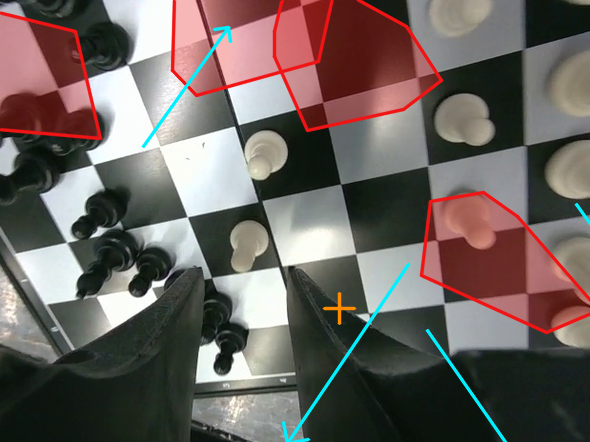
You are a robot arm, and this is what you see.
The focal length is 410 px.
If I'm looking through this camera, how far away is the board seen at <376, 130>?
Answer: 14.5 cm
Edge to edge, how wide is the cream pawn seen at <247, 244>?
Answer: 1.5 cm
